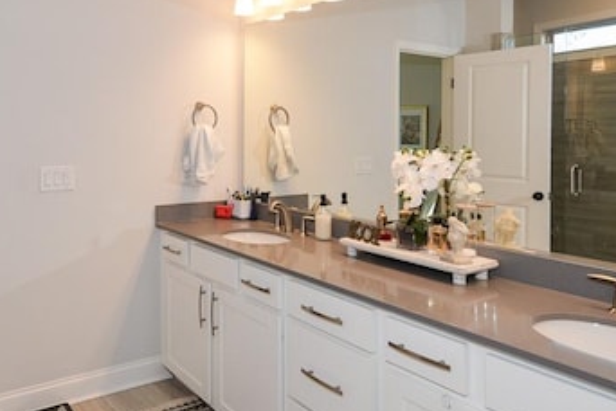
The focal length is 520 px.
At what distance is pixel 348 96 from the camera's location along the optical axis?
261 centimetres

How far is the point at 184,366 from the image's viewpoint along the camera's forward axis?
8.81 ft

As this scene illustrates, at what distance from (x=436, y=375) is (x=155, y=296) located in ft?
6.12

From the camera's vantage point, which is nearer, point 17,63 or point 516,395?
point 516,395

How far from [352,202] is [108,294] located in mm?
1378

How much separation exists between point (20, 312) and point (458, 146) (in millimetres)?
2125

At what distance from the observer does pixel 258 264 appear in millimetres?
2121

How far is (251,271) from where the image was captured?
2162 mm

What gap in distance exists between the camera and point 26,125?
2326 millimetres

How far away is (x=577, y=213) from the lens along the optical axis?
1.87 meters

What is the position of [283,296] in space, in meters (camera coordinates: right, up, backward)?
(-0.10, -0.34, -2.02)

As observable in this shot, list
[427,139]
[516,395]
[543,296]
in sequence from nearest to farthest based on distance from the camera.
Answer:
[516,395]
[543,296]
[427,139]

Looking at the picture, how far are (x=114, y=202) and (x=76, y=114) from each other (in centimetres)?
51

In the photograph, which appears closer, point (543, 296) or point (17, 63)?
point (543, 296)

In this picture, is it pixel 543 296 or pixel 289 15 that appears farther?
pixel 289 15

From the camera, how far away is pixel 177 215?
2.95 meters

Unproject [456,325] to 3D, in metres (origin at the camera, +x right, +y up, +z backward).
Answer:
(0.36, -0.30, -1.44)

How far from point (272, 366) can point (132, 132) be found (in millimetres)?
1447

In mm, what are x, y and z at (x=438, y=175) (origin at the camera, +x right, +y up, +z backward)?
(463, 116, -2056)

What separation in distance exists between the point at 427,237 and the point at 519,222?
0.32m

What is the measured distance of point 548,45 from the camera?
1.90 m

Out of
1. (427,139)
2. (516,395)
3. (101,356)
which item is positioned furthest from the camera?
(101,356)

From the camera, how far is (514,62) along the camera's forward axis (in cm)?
200
